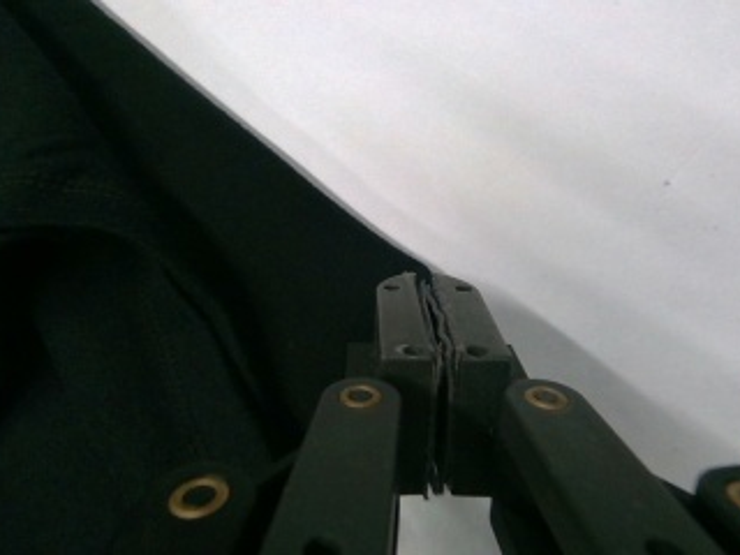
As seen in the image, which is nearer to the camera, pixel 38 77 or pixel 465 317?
pixel 465 317

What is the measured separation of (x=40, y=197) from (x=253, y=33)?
0.08 metres

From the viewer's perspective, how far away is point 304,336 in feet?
0.38

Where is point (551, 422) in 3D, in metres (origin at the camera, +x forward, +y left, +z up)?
(0.065, -0.023, -0.019)

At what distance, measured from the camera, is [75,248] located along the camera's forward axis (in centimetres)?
13.9

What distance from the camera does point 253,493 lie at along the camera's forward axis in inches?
2.17

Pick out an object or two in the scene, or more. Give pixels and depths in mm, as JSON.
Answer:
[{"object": "cloth", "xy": [56, 287], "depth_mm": 138}]

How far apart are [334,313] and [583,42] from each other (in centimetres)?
10.0

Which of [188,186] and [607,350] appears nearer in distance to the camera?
[607,350]

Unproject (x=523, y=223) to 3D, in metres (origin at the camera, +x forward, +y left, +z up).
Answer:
(0.121, -0.037, 0.013)

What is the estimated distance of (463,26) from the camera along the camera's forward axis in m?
0.15

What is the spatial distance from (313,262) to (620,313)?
0.07 metres

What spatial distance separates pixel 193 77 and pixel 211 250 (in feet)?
0.23

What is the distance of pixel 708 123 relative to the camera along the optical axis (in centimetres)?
11.9

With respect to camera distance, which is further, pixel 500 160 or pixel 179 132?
pixel 179 132

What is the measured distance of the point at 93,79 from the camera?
0.18 metres

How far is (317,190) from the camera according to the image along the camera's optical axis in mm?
134

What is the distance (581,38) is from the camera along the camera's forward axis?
5.35 inches
